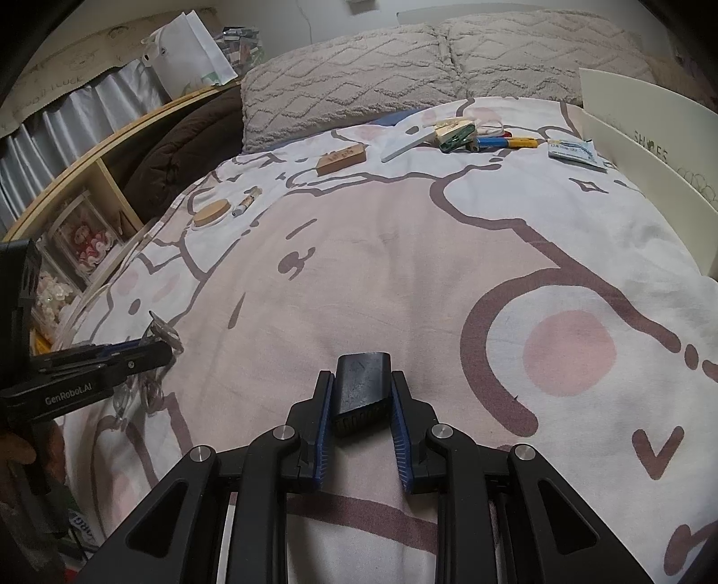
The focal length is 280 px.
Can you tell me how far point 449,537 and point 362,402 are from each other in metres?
0.06

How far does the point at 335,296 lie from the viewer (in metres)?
0.16

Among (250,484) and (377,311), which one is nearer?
(250,484)

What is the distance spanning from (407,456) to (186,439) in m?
0.12

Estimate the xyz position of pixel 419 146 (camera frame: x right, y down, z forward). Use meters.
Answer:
(0.075, -0.210, 0.309)

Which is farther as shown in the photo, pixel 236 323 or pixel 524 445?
pixel 236 323

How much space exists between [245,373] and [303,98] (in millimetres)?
777

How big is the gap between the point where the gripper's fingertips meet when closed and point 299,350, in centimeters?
3.8

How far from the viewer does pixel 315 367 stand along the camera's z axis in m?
0.13

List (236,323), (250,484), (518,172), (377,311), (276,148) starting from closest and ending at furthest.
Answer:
1. (250,484)
2. (377,311)
3. (236,323)
4. (518,172)
5. (276,148)

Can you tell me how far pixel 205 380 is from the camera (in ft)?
0.47

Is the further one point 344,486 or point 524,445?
point 344,486

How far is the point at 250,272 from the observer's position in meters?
0.22

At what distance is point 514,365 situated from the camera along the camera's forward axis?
9.8 centimetres

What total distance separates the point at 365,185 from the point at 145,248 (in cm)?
38.6

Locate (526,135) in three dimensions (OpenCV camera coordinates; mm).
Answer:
(217, -228, 263)

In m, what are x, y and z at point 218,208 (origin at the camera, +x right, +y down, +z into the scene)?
(-0.225, -0.158, 0.374)

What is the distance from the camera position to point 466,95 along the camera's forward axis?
506 millimetres

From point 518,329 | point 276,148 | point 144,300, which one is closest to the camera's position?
point 518,329

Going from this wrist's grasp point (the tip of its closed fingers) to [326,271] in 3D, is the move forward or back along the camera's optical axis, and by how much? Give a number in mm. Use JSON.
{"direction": "forward", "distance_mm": 55}

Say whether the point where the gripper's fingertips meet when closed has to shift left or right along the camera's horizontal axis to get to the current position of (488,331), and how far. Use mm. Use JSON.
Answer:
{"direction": "right", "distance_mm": 55}

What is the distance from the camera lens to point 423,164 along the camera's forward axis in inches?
10.18

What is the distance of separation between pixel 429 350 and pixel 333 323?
0.06m

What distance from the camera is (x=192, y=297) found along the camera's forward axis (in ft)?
0.74

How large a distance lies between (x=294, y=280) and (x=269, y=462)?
141 mm

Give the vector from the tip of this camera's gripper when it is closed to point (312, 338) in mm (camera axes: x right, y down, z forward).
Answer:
(-27, -21, 15)

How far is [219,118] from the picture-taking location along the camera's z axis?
614mm
